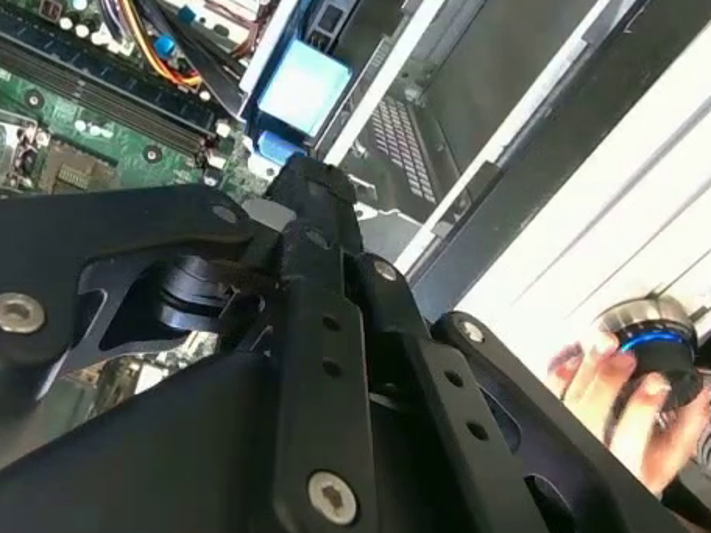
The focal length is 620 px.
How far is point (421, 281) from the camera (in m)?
0.224
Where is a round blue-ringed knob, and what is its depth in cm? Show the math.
Pixel: (649, 334)
Endpoints: (635, 299), (678, 407)
Span in the image = √((678 − 635)² + (407 − 299)²) = 116 px
Real span ≈ 7.7 cm
Distance from the camera = focal length × real span / span in the image = 620 × 7.7 / 116 = 41.2 cm
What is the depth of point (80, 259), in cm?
8.8
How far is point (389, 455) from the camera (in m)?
0.086
